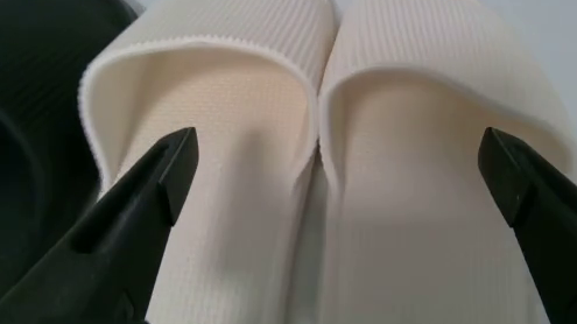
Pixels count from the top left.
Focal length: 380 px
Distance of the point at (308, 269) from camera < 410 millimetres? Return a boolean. True
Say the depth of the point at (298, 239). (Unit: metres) Depth: 0.184 metres.
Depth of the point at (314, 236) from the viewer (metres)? The point at (314, 236) sits about 0.185 metres away.
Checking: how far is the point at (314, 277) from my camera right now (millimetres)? I'd estimate 177 millimetres.
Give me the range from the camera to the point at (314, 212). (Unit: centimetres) 19.0 centimetres, roughly.
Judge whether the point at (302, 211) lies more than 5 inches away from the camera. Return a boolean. True
